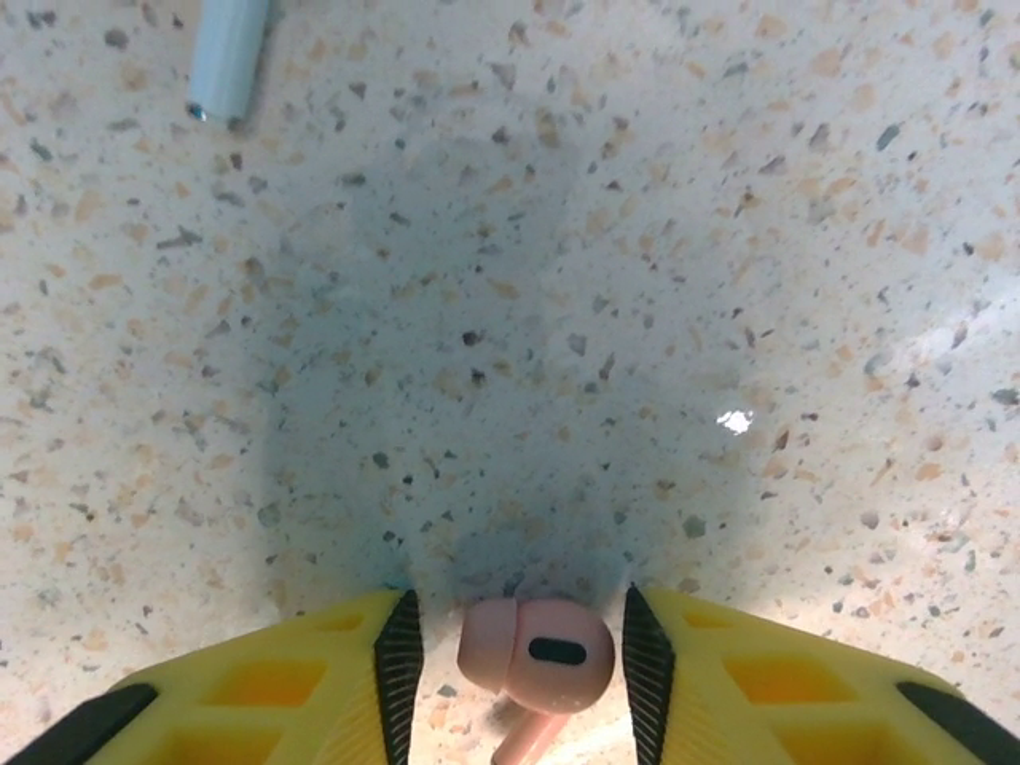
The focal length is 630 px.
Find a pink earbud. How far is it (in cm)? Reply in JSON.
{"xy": [547, 652], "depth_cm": 8.3}
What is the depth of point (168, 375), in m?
0.080
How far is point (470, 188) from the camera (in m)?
0.077
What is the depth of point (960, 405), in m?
0.091
